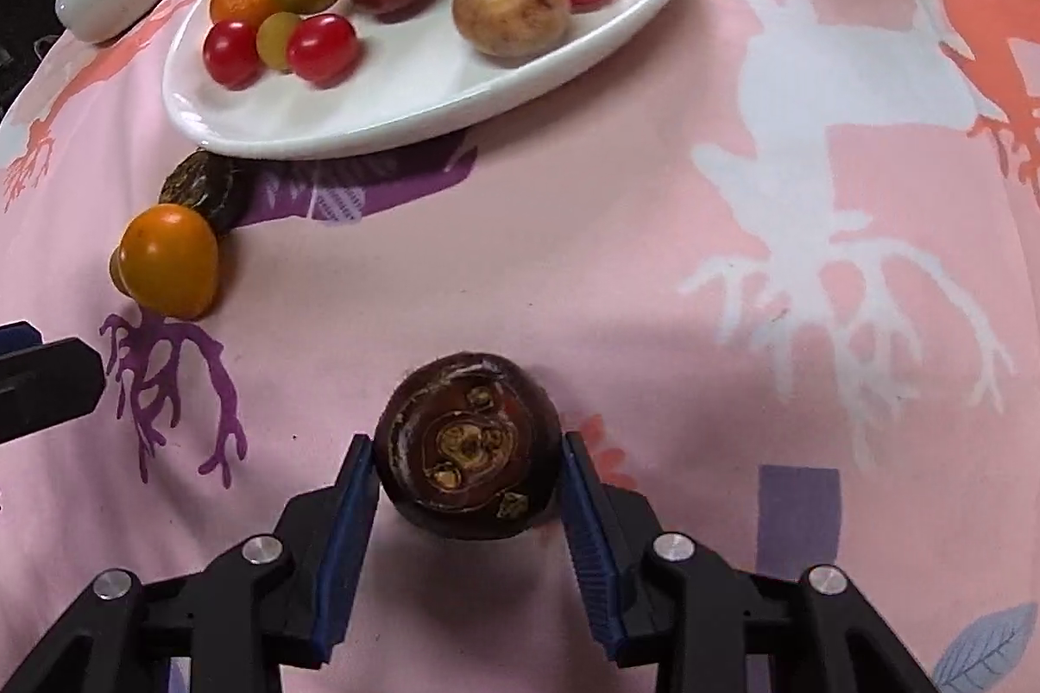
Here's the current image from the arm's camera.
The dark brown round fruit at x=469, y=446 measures 4 cm across.
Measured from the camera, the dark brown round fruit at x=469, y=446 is 11 cm away.
